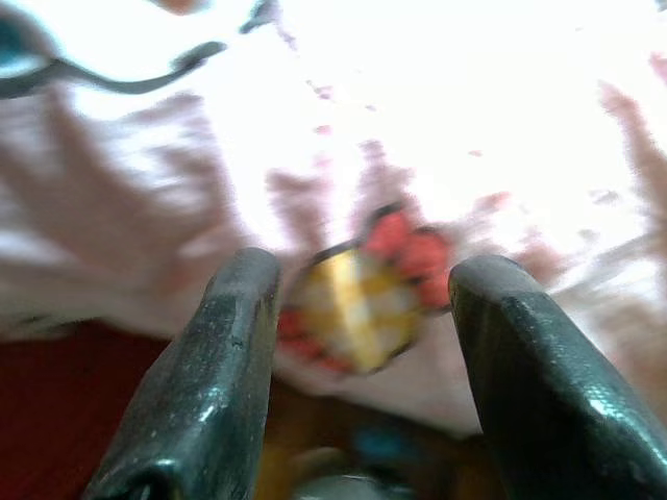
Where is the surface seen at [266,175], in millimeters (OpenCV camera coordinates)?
(-33, -35, 199)

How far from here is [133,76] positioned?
20.8cm

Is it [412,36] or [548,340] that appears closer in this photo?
[548,340]

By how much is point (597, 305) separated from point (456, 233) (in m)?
0.071

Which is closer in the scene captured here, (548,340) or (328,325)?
(548,340)

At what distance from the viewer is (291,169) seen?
0.654ft

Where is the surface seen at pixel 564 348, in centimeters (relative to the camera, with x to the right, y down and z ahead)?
(3.3, 1.4, 6.1)

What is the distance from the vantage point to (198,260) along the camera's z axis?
204 mm

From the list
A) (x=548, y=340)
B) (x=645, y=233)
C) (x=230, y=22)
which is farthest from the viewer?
(x=230, y=22)

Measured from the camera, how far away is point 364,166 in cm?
20.0

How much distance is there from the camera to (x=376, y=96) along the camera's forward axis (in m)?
0.209

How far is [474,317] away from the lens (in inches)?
3.38

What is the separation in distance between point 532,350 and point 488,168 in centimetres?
15.2

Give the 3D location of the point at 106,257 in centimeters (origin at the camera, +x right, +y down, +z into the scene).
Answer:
(-12.1, 0.4, 22.1)

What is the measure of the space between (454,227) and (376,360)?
7.8cm

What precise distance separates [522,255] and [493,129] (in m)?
0.063

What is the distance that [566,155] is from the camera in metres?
0.199

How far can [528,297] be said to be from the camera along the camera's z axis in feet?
0.237

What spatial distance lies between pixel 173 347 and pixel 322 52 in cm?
19.3

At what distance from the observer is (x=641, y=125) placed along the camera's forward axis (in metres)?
0.195

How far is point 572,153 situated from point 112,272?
0.242 meters

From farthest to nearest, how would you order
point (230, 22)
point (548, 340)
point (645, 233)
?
point (230, 22) > point (645, 233) > point (548, 340)
